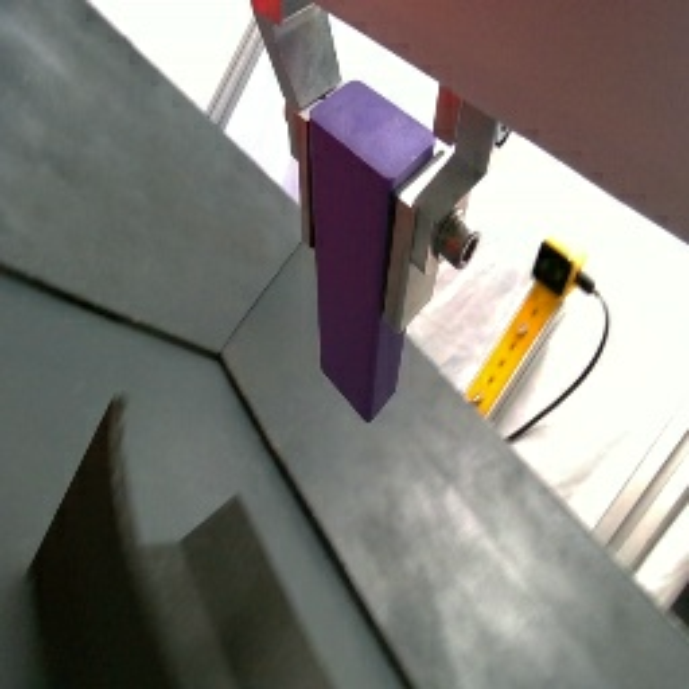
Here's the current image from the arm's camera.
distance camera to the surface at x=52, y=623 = 0.171 metres
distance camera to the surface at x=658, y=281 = 0.473 metres
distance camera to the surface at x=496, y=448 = 0.427 metres
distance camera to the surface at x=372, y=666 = 0.305 metres
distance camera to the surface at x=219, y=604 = 0.229 metres
